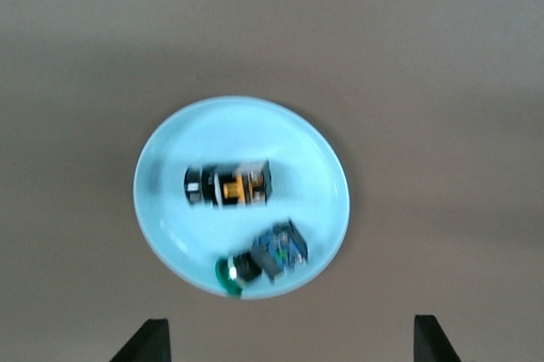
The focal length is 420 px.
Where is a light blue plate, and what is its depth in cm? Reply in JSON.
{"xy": [218, 130], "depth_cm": 35.1}
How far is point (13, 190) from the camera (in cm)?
37.6
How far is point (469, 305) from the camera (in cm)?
40.7
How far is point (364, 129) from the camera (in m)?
0.353
